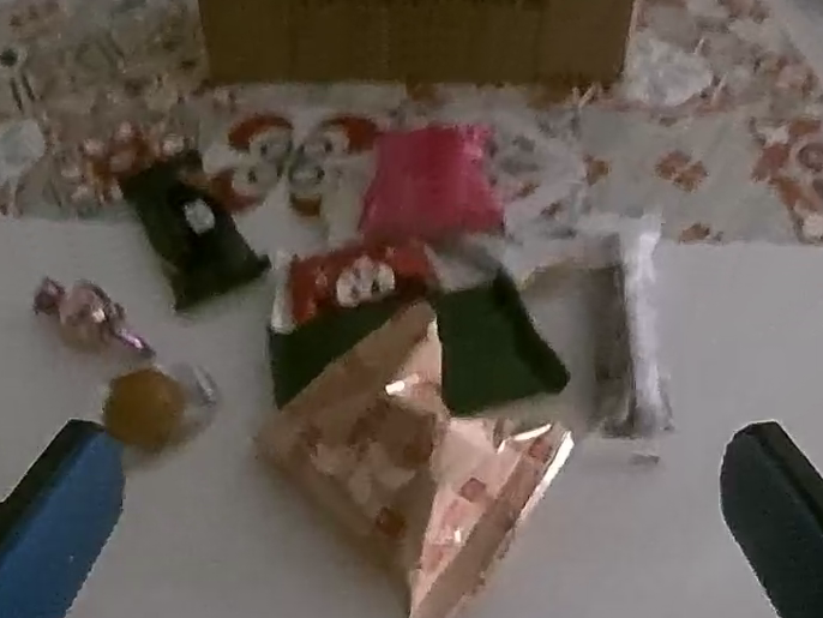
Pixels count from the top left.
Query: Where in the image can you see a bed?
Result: This image doesn't seem to have a bed in it.
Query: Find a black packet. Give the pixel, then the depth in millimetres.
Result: (x=197, y=232), 290 mm
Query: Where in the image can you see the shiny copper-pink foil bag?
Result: (x=425, y=462)
